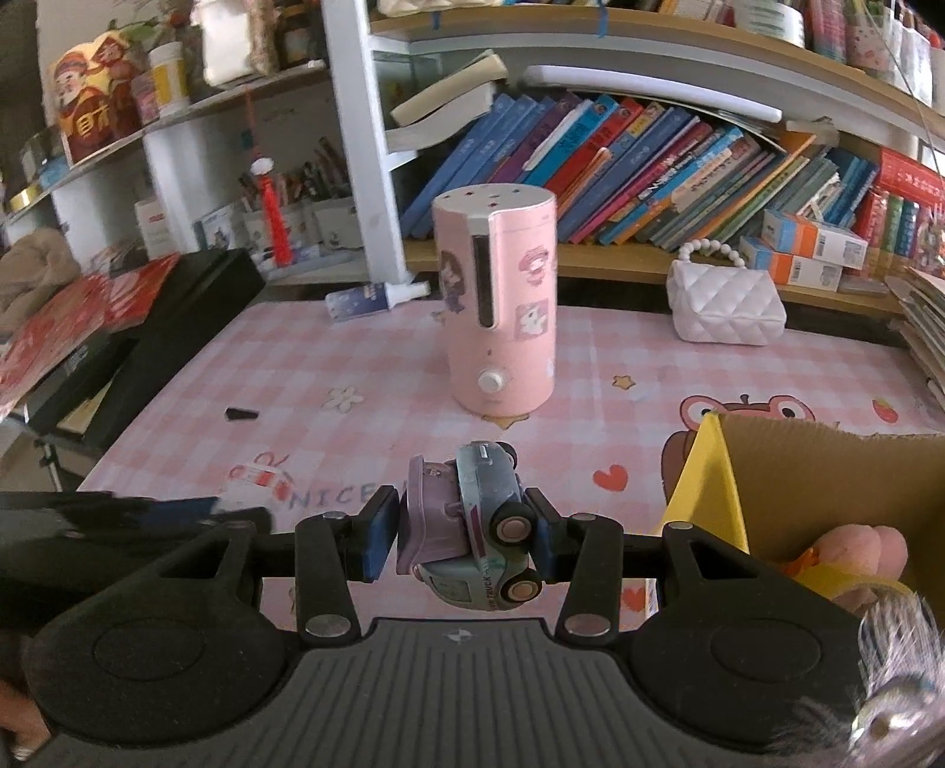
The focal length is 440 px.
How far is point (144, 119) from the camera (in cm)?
48.5
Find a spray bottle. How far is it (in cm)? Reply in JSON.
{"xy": [371, 295], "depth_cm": 47.4}
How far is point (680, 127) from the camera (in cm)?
38.5
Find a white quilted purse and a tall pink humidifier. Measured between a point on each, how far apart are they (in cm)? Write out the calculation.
White quilted purse: at (726, 308), depth ≈ 36.2 cm
Tall pink humidifier: at (499, 308), depth ≈ 27.7 cm
Difference in the image plane ≈ 23.3 cm
Depth difference = 36.2 − 27.7 = 8.5 cm
Distance = √(difference in the image plane² + depth difference²) = √(23.3² + 8.5²) = 24.8 cm
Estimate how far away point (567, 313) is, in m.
0.454
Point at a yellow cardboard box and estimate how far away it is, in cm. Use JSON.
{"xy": [797, 472], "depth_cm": 16.0}
